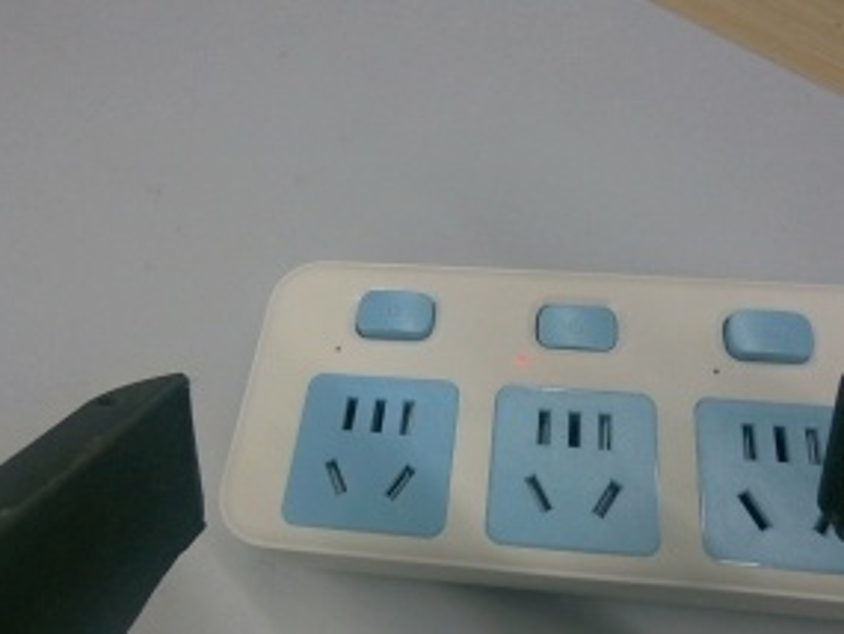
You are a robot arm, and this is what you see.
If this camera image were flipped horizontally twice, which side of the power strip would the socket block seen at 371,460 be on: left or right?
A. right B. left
B.
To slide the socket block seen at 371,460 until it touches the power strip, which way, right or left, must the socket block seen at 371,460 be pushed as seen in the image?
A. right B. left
A.
